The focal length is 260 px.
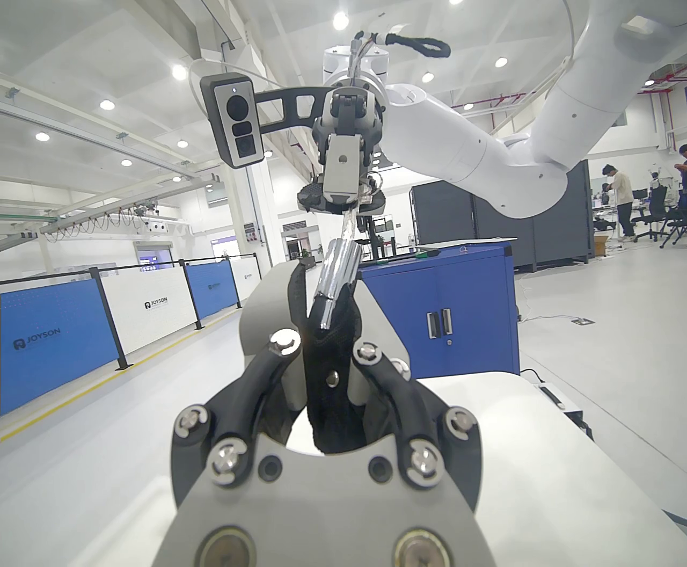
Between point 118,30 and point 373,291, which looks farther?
point 118,30

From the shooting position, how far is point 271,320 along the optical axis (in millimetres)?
101

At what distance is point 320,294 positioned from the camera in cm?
12.5

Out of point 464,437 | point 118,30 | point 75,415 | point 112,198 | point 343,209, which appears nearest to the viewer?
point 464,437

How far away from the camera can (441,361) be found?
1078mm

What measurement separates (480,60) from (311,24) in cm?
345.2

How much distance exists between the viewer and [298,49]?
4319mm

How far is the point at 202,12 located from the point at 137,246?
498.2 centimetres

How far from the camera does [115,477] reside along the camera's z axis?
119.3cm

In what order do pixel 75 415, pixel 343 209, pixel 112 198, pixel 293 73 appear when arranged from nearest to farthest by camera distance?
1. pixel 343 209
2. pixel 75 415
3. pixel 293 73
4. pixel 112 198

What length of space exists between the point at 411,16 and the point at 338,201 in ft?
19.13

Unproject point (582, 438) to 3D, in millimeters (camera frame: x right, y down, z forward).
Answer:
(340, 201, 314)

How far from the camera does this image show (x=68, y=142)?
13.601 ft

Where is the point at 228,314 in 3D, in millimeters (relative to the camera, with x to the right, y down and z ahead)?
(-1941, 515, 4952)

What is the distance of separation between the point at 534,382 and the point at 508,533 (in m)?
1.57

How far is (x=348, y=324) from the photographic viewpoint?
0.12m

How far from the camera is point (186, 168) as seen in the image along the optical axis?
5.67 meters

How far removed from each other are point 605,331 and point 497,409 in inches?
84.99

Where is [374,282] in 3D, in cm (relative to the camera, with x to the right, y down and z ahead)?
(19.1, -2.3, 106.8)

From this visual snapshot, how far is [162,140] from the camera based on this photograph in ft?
17.03

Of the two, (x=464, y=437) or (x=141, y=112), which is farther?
(x=141, y=112)

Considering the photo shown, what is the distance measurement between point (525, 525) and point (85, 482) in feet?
6.14

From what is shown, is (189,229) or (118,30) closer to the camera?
(118,30)
